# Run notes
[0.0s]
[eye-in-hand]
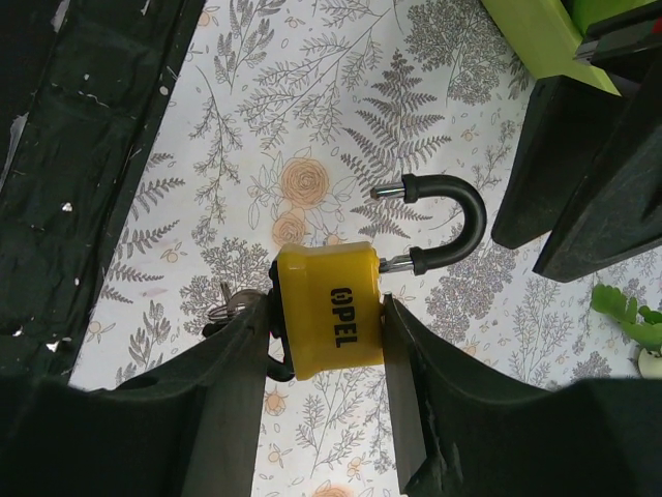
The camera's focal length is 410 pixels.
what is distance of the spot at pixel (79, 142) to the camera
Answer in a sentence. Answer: The spot at pixel (79, 142) is at a depth of 0.277m.
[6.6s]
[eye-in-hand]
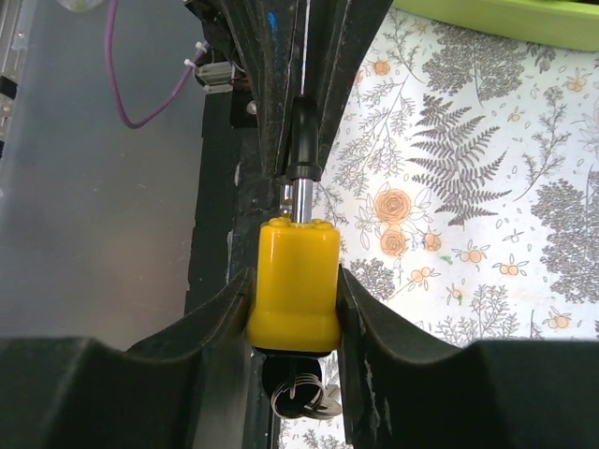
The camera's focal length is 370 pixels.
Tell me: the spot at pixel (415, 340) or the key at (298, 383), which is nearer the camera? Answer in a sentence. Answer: Looking at the spot at pixel (415, 340) and the key at (298, 383), the camera sits closer to the spot at pixel (415, 340).
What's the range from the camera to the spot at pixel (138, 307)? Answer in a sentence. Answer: The scene depth at the spot at pixel (138, 307) is 0.471m.
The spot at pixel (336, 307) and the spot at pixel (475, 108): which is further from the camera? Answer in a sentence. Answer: From the camera's viewpoint, the farther of the spot at pixel (336, 307) and the spot at pixel (475, 108) is the spot at pixel (475, 108).
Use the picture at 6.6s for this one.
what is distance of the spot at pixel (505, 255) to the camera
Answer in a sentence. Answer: Measured from the camera, the spot at pixel (505, 255) is 0.364m away.
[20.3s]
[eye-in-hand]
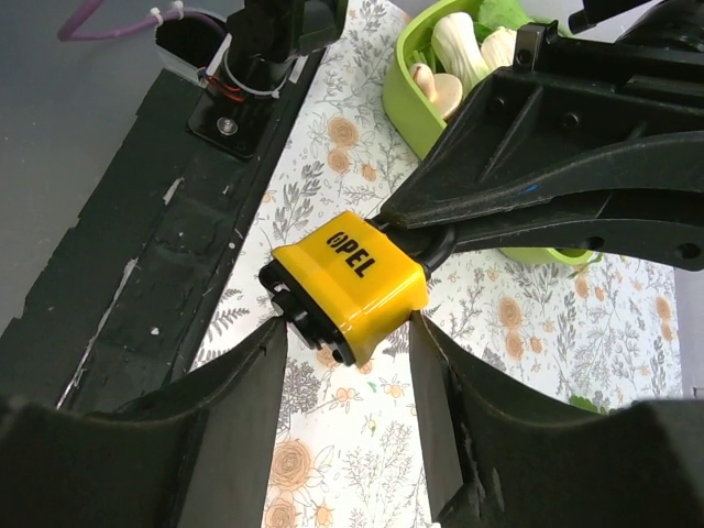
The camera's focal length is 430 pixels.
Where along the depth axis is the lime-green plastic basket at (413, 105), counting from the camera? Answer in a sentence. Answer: The estimated depth of the lime-green plastic basket at (413, 105) from the camera is 0.484m.
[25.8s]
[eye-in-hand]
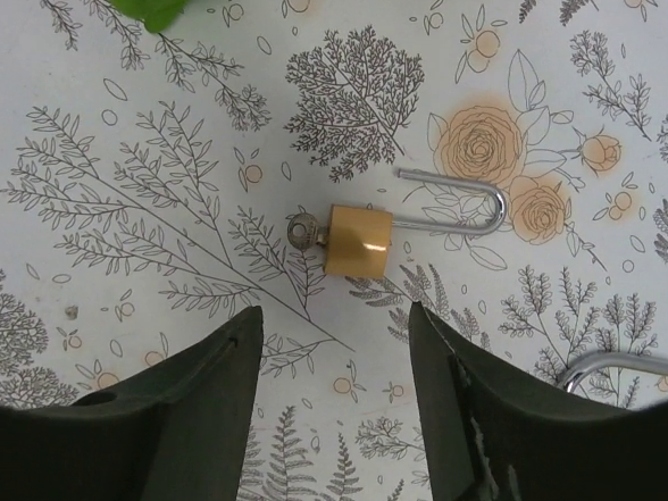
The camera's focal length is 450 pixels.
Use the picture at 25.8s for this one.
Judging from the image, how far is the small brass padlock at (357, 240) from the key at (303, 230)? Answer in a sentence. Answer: In the real scene, the small brass padlock at (357, 240) and the key at (303, 230) are separated by 0.025m, point to point.
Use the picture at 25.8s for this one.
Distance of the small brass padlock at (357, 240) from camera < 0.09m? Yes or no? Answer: No.
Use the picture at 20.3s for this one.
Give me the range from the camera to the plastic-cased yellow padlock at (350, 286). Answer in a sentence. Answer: Looking through the camera, the plastic-cased yellow padlock at (350, 286) is about 0.132m away.
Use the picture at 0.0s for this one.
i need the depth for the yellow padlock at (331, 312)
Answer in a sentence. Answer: Looking through the camera, the yellow padlock at (331, 312) is about 0.141m away.
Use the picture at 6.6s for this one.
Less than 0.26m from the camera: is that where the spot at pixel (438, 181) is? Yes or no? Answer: No.
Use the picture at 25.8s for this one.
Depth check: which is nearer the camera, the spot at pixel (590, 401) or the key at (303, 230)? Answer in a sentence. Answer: The spot at pixel (590, 401) and the key at (303, 230) differ in depth, and the closer of them is the spot at pixel (590, 401).
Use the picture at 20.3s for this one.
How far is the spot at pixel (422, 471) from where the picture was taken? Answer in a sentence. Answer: The scene depth at the spot at pixel (422, 471) is 0.429m.
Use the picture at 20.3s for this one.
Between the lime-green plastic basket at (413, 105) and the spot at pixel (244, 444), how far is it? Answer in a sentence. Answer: The vector from the spot at pixel (244, 444) to the lime-green plastic basket at (413, 105) has a length of 0.460m.
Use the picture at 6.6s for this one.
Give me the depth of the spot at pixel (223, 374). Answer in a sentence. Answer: The spot at pixel (223, 374) appears at a camera distance of 0.082m.
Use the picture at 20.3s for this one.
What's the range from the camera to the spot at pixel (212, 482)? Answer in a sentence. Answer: The spot at pixel (212, 482) lies at roughly 0.071m from the camera.
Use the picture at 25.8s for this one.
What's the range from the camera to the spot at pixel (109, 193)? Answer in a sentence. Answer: The spot at pixel (109, 193) appears at a camera distance of 0.189m.
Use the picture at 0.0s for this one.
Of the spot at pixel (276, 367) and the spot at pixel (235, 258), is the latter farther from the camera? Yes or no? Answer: Yes.
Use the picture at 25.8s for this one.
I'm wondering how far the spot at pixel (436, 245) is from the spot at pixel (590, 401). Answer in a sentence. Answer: distance from the spot at pixel (590, 401) to the spot at pixel (436, 245) is roughly 0.133m
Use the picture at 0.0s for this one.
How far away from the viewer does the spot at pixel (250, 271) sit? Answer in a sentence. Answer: Measured from the camera, the spot at pixel (250, 271) is 0.320m away.
